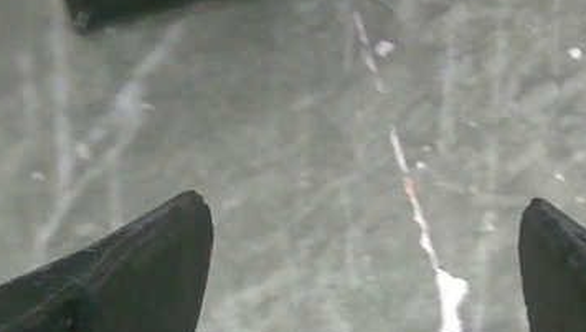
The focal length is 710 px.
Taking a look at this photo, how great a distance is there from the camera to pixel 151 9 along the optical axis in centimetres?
30.7

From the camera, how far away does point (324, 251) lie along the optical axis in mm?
337

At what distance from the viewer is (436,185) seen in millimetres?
352

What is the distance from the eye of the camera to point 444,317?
351 millimetres

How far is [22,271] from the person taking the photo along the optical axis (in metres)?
0.308

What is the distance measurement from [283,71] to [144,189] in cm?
8.1

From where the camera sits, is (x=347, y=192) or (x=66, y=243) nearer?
(x=66, y=243)

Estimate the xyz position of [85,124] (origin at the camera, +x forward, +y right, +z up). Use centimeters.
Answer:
(31.4, -8.6, 1.8)

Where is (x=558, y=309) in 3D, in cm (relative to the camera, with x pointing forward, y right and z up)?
(10.8, 4.2, -2.2)

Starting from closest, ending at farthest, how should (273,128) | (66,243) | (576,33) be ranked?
1. (66,243)
2. (273,128)
3. (576,33)

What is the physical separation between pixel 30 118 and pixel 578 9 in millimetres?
280

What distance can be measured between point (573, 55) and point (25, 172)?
0.908 feet

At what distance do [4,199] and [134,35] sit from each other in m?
0.085

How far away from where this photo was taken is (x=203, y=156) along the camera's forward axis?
32.6 cm

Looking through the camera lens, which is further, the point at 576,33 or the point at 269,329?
the point at 576,33

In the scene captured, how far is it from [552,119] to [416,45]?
87 millimetres

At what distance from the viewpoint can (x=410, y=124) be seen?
349mm

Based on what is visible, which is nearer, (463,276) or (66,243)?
(66,243)

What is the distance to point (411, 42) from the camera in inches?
13.78

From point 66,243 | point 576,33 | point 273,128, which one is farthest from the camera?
point 576,33

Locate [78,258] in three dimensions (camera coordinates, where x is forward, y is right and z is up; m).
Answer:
(0.110, -0.031, -0.013)

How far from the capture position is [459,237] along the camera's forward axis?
354mm

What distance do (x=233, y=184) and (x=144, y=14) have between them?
0.273 ft
